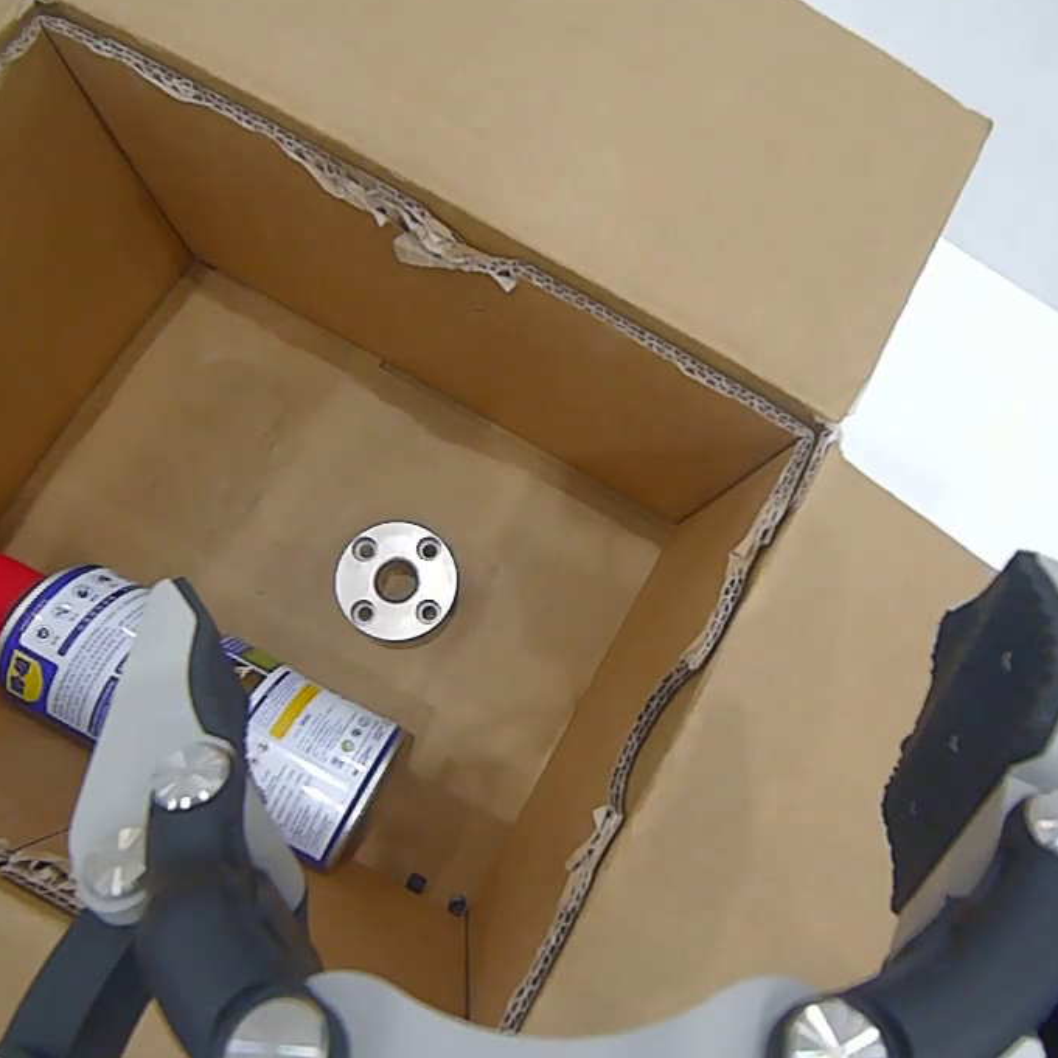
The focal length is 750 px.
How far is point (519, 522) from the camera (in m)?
0.385
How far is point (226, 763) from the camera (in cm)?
9.0
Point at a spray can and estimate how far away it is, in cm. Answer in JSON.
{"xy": [322, 754], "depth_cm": 29.7}
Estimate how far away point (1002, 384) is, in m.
0.442
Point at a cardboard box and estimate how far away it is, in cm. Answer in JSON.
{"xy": [376, 167], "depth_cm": 23.9}
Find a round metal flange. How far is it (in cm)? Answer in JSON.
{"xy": [398, 572], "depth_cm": 36.6}
